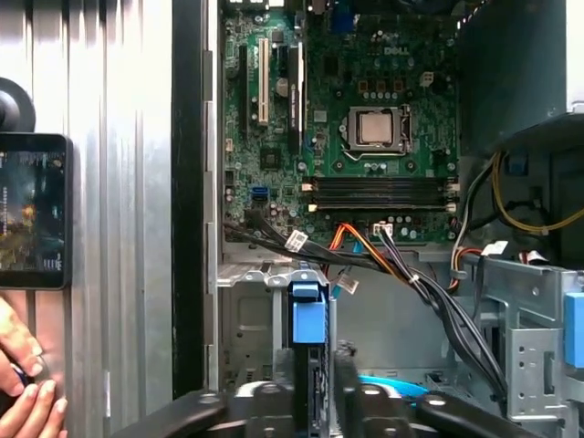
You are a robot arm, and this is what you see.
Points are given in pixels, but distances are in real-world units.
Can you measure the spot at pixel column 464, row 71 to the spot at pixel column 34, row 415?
570 millimetres
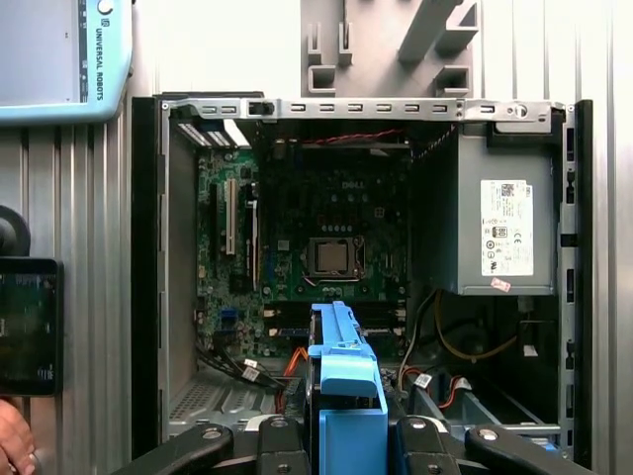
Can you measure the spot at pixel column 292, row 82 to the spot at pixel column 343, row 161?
119 millimetres
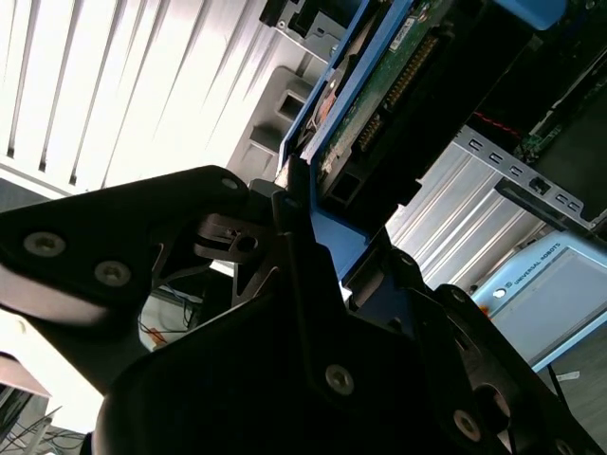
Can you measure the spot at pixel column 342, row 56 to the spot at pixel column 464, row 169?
340 millimetres
